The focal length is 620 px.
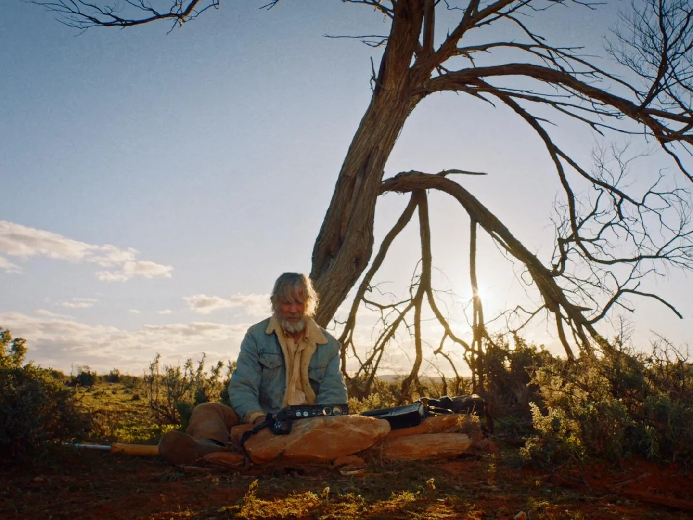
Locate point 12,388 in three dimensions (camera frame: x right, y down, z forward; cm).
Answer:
(-313, 120, 602)

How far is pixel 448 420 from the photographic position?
6.22 m

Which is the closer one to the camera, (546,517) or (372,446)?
(546,517)

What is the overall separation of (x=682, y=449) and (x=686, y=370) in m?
1.10

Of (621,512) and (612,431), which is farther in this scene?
(612,431)

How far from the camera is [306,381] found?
6.26m

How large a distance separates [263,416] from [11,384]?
261 cm

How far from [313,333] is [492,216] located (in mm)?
5082

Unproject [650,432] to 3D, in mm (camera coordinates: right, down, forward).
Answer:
(2411, 1365, 4766)

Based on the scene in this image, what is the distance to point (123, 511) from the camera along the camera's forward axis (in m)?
3.95

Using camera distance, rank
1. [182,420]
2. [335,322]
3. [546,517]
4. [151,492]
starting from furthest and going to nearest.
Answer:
[335,322] > [182,420] > [151,492] > [546,517]

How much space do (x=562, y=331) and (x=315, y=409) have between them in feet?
16.7

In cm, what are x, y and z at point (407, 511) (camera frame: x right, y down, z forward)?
(38, 156, 384)

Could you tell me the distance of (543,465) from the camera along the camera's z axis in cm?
502

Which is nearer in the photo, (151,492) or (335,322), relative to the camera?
(151,492)

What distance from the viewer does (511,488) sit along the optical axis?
4.57 meters

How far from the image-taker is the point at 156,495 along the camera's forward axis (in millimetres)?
4314

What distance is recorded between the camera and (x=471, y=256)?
420 inches

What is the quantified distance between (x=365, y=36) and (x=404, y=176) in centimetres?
220

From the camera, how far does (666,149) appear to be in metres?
8.93

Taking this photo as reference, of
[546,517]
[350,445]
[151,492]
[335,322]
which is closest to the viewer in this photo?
[546,517]

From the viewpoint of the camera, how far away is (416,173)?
10.0 m

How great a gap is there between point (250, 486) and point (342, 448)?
4.26 ft
